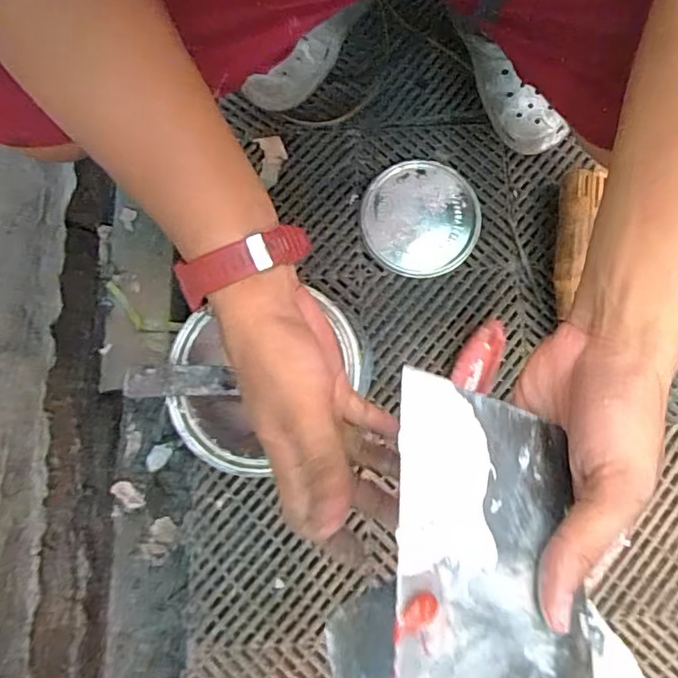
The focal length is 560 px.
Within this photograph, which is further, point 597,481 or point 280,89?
point 280,89

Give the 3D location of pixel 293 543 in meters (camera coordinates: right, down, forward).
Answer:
(-0.040, 0.220, 0.718)

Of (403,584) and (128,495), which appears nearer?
(403,584)

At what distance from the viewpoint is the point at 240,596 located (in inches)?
28.40

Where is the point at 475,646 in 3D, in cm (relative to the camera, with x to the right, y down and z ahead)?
(5.7, 11.6, 24.4)

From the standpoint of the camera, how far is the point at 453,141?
0.707 meters

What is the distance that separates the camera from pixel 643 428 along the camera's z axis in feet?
0.806

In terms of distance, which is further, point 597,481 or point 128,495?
point 128,495

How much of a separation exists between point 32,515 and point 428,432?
63.5cm

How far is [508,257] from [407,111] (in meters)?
0.243

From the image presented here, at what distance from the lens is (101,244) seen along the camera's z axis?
35.20 inches

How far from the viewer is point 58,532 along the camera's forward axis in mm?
849

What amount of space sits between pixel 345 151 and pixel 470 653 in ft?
2.008

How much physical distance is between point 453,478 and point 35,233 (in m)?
0.637

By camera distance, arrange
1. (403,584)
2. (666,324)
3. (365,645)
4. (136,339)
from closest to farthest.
1. (403,584)
2. (666,324)
3. (365,645)
4. (136,339)

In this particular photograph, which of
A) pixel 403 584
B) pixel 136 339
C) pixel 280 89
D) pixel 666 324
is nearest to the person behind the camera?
pixel 403 584

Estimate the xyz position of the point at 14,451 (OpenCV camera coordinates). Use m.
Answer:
(-0.342, 0.106, 0.712)

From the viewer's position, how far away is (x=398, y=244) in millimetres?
707

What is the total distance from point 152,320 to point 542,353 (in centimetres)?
71.3

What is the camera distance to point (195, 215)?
32.2 centimetres

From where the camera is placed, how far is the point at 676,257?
260 mm

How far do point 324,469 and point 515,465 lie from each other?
0.098 metres

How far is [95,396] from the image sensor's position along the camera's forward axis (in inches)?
35.63
